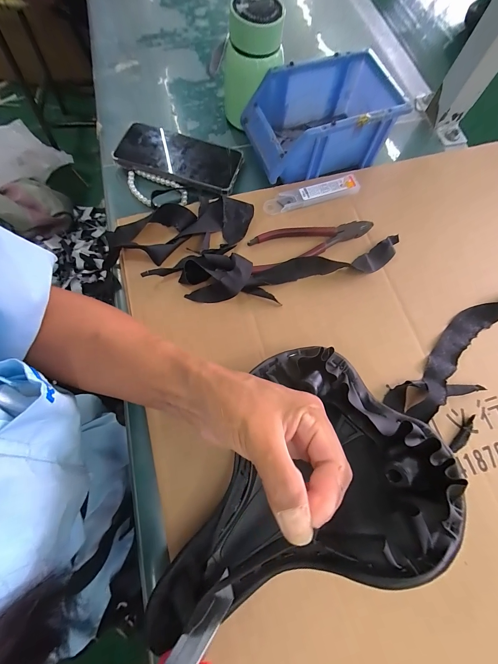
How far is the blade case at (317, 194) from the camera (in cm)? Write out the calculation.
Endpoints: (263, 208), (357, 181)
Actual span ≈ 12.6 cm
Apparent span = sqrt((357 - 263)^2 + (208 - 181)^2) = 98 px
Focal length ≈ 270 px
Distance = focal length * actual span / apparent span = 270 * 12.6 / 98 = 34.7 cm
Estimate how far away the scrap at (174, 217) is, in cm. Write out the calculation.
Endpoints: (108, 247), (254, 213)
Actual span ≈ 17.9 cm
Apparent span = sqrt((254 - 108)^2 + (247 - 213)^2) = 150 px
Distance = focal length * actual span / apparent span = 270 * 17.9 / 150 = 32.2 cm
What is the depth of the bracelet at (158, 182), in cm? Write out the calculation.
Endpoints: (127, 183), (187, 202)
Actual span ≈ 8.3 cm
Apparent span = sqrt((187 - 127)^2 + (202 - 183)^2) = 63 px
Distance = focal length * actual span / apparent span = 270 * 8.3 / 63 = 35.6 cm
